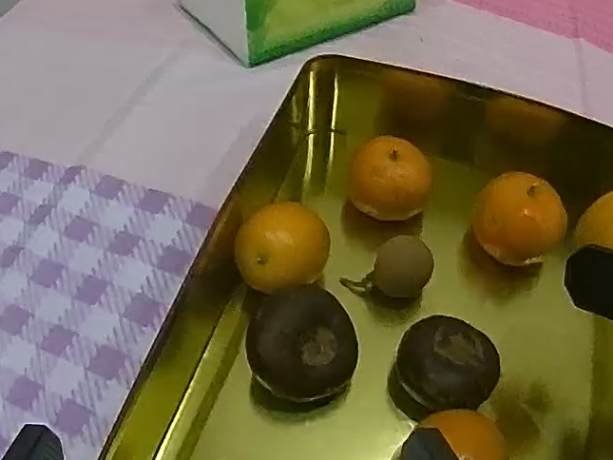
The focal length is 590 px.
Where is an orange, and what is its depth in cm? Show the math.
Location: (281, 247)
Edges: (235, 255), (329, 234)
Size in the image = √((329 − 235)² + (255 − 234)²) = 96 px
Real size ≈ 3.6 cm
Depth = focal length × real size ÷ size in the image = 590 × 3.6 ÷ 96 = 22.1 cm
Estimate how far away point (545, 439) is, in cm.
19.1
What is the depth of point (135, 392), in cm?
16.7
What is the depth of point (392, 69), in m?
0.243
